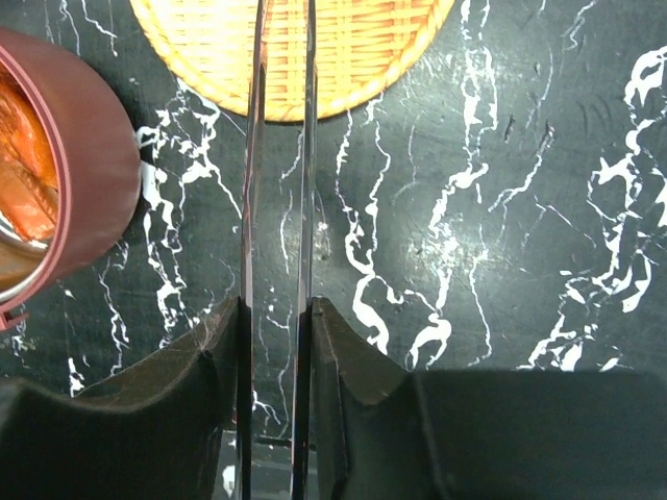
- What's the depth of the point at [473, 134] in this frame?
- 0.268 m
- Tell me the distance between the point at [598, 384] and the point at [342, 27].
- 0.245 m
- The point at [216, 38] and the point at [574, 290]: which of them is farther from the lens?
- the point at [574, 290]
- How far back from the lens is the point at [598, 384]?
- 0.035 m
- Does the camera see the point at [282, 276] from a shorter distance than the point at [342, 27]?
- nope
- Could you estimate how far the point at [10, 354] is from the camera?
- 0.322 m
